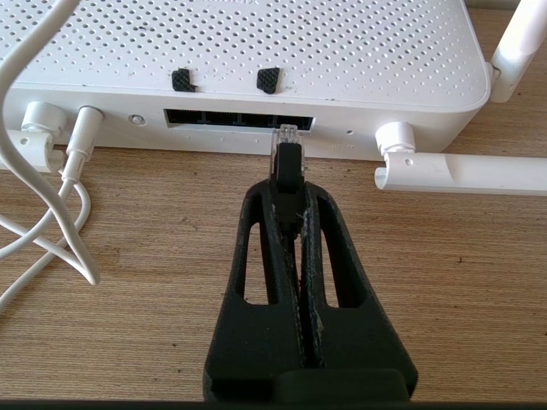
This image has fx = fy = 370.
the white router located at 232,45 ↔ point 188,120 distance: 3.7 cm
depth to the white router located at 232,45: 15.5 cm
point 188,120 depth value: 16.2 cm
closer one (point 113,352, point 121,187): point 113,352
